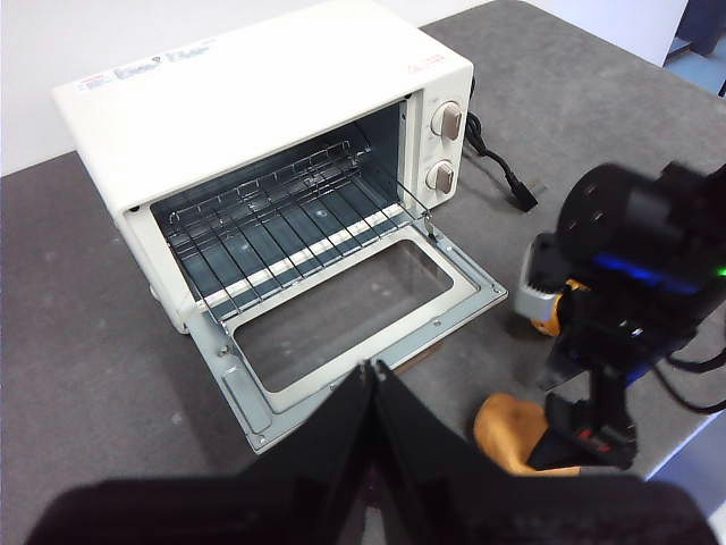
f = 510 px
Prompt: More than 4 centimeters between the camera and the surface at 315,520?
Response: yep

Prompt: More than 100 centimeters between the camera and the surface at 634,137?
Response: nope

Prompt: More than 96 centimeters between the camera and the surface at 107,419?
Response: nope

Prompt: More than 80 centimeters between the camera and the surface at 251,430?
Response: nope

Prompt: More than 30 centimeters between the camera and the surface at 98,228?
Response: yep

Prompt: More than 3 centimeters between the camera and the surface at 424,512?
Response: yep

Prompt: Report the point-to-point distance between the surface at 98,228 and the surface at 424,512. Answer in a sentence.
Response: It comes to 69.7 centimeters.

